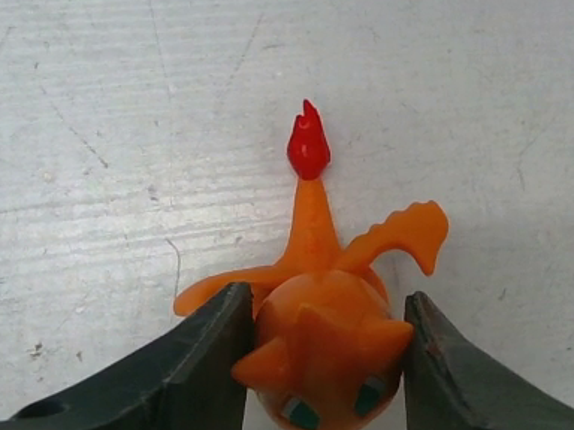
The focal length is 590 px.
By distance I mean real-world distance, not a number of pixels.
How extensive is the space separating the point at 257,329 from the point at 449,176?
3.41 inches

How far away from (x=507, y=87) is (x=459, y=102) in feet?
0.057

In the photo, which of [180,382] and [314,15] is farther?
[314,15]

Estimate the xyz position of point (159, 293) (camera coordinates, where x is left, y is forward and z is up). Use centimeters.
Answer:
(3.9, 18.4, -2.4)

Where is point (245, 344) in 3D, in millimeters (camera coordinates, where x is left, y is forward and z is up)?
(9, 132, -29)

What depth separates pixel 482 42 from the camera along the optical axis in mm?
192

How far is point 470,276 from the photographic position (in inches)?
7.31

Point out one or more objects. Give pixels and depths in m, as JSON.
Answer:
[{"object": "orange toy", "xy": [320, 356], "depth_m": 0.125}]

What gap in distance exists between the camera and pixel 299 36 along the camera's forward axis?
0.191 meters

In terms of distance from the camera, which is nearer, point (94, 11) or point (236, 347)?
point (236, 347)

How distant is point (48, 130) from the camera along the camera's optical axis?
18.7 centimetres

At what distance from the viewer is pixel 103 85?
18.8cm

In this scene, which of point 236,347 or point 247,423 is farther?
point 247,423

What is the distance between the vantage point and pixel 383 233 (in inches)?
6.17

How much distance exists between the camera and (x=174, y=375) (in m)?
0.090

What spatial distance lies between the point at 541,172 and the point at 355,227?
6.6 centimetres

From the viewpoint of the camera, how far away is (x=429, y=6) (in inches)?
7.57

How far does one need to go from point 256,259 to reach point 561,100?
115mm
